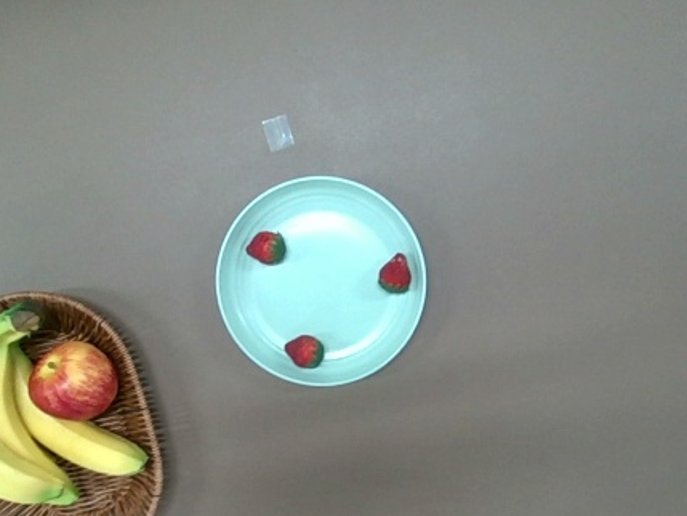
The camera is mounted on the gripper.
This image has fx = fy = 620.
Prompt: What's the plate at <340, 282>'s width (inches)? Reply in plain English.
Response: The real-world width of the plate at <340, 282> is close to 7.8 in.

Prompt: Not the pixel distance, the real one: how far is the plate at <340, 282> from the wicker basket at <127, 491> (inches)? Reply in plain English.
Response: Straight-line distance, the plate at <340, 282> to the wicker basket at <127, 491>: 12.1 in.

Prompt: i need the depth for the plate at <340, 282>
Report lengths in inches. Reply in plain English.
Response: In this image, the depth of the plate at <340, 282> is roughly 23.7 in.

